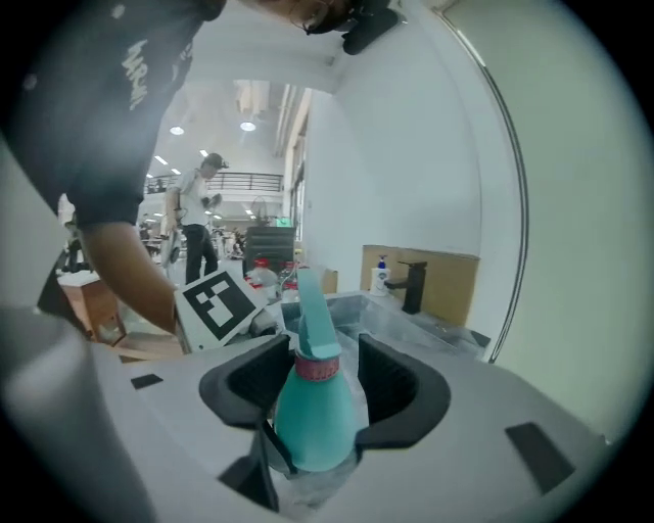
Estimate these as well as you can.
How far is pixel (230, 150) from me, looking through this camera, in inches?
approx. 164.3in
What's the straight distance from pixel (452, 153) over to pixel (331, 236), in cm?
approx. 113.2cm
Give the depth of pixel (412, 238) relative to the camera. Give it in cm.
approx. 58.3cm
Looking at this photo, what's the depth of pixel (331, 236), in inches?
approx. 56.4in
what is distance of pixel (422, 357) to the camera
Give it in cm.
approx. 6.8cm
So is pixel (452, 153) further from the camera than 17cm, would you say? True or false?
true
